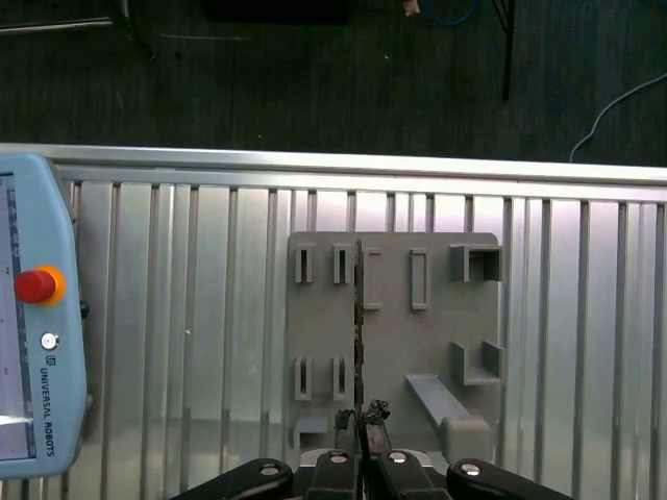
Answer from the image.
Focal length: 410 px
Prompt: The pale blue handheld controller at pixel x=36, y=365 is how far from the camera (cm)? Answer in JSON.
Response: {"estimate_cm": 36.6}

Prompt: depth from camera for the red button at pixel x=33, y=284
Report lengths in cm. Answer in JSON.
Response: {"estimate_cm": 34.7}

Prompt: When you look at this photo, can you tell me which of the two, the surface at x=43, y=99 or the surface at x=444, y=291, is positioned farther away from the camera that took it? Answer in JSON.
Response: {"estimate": "surface at x=43, y=99"}

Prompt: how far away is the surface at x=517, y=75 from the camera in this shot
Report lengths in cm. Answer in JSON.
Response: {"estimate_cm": 124.3}

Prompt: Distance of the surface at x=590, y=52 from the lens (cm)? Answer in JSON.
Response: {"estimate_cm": 125.4}

